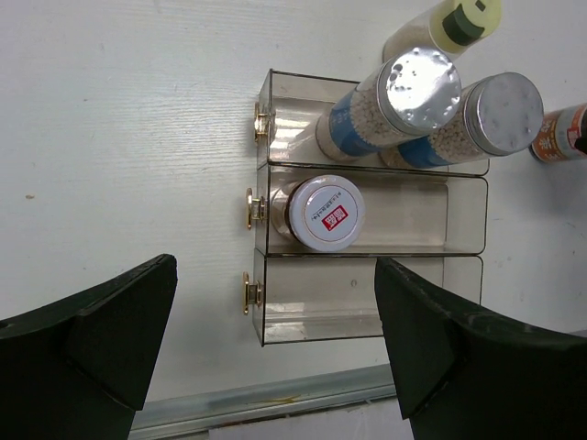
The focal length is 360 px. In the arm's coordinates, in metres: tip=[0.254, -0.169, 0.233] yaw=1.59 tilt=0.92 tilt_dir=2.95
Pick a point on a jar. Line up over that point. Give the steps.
Jar: pixel (410, 96)
Where the gripper would land: (224, 241)
Gap right in the picture ~ 0.106 m
Gap up in the picture ~ 0.102 m
Picture right, in the arm's axes = (cos(yaw), sin(yaw)) = (cos(1.59), sin(1.59)) = (-0.019, 1.000)
Picture up, in the arm's axes = (-sin(yaw), cos(yaw)) = (-1.000, -0.019)
Move = gap right * picture right + gap up * picture up = 0.106 * (-0.019, 1.000) + 0.102 * (-1.000, -0.019) = (-0.104, 0.104) m
New position = tip + move = (0.254, -0.169) + (-0.104, 0.104) = (0.150, -0.065) m
Distance to move = sqrt((-0.104)**2 + 0.104**2) = 0.147 m
Lined up before moving (within 0.02 m)? 0.147 >= 0.02, so no
